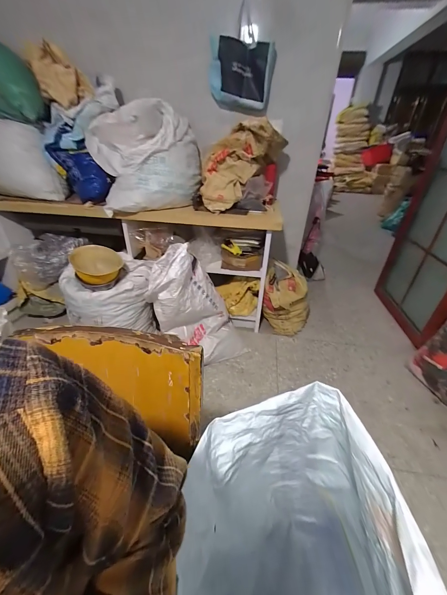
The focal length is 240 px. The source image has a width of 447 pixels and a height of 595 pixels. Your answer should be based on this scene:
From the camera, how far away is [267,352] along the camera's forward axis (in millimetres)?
1541

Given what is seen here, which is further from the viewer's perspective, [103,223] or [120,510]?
[103,223]

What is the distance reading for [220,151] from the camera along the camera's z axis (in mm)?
1253

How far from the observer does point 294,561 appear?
75.4 cm

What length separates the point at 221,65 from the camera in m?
1.295

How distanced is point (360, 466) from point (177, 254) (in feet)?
3.042

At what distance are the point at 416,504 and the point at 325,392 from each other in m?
0.843

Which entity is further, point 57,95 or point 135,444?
point 57,95

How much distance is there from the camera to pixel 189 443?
46.1 centimetres

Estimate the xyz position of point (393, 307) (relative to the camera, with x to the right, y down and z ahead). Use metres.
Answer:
(1.287, 0.078, 1.851)

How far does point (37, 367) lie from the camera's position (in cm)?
15.6

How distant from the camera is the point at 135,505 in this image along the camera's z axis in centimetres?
22.8

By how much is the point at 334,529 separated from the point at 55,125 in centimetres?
204.6

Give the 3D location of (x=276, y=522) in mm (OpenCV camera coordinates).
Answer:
(162, 685, 745)

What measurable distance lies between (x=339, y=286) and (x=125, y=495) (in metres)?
2.481

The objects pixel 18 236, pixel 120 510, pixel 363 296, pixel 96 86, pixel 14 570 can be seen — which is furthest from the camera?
pixel 363 296

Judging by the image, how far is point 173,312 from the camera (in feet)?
4.006

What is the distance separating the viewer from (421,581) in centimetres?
26.9

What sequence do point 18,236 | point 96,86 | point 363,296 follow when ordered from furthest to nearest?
1. point 363,296
2. point 18,236
3. point 96,86

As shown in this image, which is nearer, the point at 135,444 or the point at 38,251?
the point at 135,444

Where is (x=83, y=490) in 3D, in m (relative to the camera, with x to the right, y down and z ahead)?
(-0.094, 0.131, 0.165)

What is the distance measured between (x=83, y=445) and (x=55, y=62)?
1.684 m

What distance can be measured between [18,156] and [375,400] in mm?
2287
